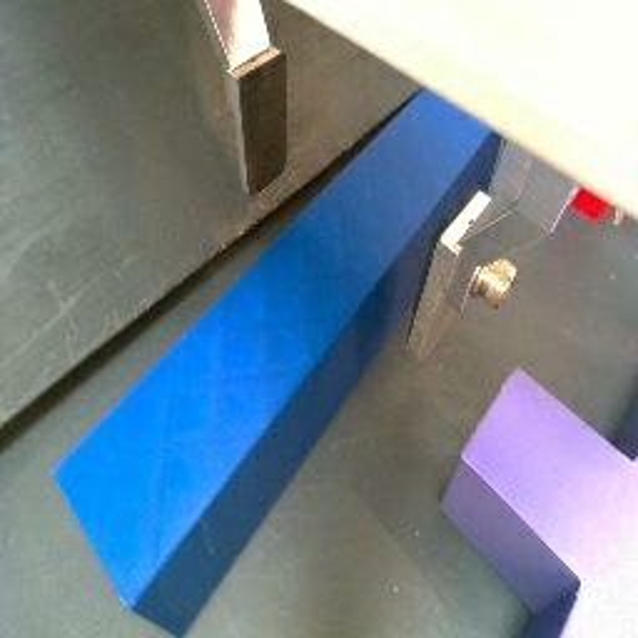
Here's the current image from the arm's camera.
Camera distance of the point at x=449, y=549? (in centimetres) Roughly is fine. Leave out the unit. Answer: 12
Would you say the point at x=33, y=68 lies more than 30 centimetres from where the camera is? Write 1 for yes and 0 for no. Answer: 0
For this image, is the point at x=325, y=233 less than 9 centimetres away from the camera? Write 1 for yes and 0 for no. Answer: 0
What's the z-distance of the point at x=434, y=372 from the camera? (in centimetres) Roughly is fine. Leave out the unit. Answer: 15
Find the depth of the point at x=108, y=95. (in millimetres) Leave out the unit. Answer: 155
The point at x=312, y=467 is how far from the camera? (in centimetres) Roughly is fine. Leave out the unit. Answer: 14
